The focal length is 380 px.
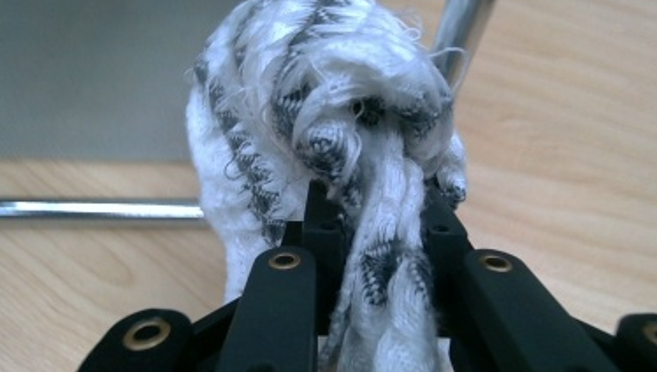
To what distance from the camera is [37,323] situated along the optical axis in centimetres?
11.9

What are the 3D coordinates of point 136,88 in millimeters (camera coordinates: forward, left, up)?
(184, 92, 47)

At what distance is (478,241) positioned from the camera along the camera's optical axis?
0.488ft

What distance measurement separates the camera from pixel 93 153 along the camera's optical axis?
6.29 inches

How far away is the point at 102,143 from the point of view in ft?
0.535

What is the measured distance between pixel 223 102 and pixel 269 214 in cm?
3.5

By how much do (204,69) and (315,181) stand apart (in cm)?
5.1

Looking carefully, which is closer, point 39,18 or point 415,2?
point 39,18

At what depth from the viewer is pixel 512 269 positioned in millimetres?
71

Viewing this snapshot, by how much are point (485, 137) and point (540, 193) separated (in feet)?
0.120

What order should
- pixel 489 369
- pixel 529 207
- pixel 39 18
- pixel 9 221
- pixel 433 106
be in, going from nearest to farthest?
pixel 489 369 → pixel 433 106 → pixel 9 221 → pixel 529 207 → pixel 39 18

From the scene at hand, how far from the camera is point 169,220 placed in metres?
0.144

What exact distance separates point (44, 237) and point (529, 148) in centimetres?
20.6

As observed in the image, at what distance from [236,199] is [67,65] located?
0.492 ft

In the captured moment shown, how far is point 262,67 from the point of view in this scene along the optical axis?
3.79 inches

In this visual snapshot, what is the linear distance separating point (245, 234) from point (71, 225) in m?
0.081

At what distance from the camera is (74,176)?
0.152m

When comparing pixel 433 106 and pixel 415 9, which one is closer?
pixel 433 106

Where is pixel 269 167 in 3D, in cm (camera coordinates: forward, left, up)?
(10.1, 1.5, 0.5)

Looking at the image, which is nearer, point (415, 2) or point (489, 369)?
point (489, 369)

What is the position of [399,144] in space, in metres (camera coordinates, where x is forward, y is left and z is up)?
(0.090, -0.017, 0.010)

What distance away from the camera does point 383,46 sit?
8.6cm

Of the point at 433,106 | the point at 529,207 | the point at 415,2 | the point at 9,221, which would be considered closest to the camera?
the point at 433,106
